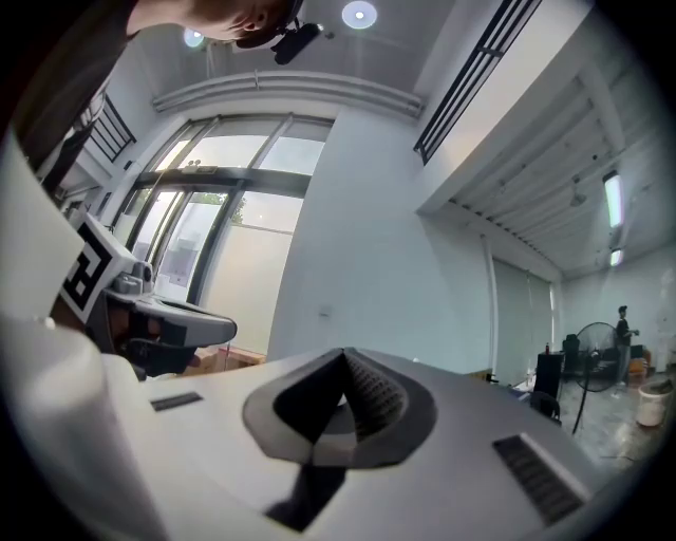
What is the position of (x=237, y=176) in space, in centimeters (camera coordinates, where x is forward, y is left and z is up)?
(165.9, 139.7, 119.0)

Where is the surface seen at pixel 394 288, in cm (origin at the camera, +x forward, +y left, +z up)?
(133.6, -42.7, -17.4)

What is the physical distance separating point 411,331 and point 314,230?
1.203m

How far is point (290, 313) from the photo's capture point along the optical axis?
1124mm

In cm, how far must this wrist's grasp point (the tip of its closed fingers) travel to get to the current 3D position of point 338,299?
113.4

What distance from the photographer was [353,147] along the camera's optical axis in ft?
5.805

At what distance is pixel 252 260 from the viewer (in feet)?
4.900

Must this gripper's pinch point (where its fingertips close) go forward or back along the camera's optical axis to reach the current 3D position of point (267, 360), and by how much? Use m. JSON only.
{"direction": "forward", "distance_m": 0.880}

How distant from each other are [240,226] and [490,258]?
3178 millimetres

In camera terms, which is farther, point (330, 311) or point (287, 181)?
point (287, 181)

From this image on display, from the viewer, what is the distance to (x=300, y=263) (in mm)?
1243

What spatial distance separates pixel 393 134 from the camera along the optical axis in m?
2.072

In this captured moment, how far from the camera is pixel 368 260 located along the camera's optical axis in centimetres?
136.2

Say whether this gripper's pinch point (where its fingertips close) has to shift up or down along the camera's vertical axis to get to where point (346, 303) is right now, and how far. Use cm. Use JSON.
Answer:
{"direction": "down", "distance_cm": 22.0}

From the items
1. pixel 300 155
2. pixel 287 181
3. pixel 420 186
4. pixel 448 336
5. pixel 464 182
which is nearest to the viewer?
pixel 464 182

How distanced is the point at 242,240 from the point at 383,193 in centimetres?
162.0

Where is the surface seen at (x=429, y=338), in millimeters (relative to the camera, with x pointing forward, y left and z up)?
(1263, -753, -625)

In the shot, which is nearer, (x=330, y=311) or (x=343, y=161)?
(x=330, y=311)

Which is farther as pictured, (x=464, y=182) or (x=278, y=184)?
(x=278, y=184)

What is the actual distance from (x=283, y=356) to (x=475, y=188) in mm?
2504

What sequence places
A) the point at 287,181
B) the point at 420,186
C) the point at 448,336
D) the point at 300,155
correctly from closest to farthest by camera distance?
the point at 448,336
the point at 420,186
the point at 287,181
the point at 300,155

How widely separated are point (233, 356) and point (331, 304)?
3.887 ft

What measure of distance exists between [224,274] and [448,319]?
2281 millimetres

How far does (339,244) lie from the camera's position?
135.2 centimetres

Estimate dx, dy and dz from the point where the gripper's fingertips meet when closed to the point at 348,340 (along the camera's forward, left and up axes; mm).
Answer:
(1037, -29, -492)

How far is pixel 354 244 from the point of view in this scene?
4.522 feet

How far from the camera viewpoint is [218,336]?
11.6 cm
